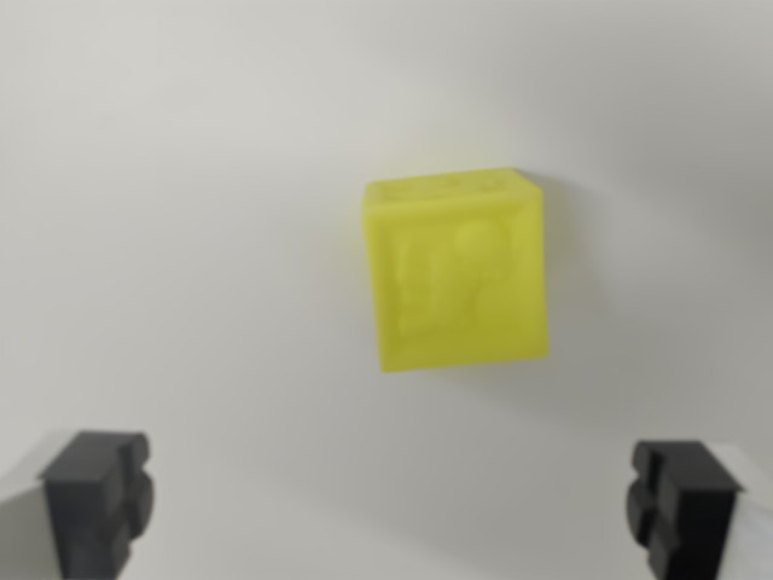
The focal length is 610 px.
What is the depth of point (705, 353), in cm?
24.8
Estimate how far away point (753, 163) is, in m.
0.227
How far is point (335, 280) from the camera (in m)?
0.241
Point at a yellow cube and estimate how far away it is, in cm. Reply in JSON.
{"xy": [454, 238], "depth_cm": 18.6}
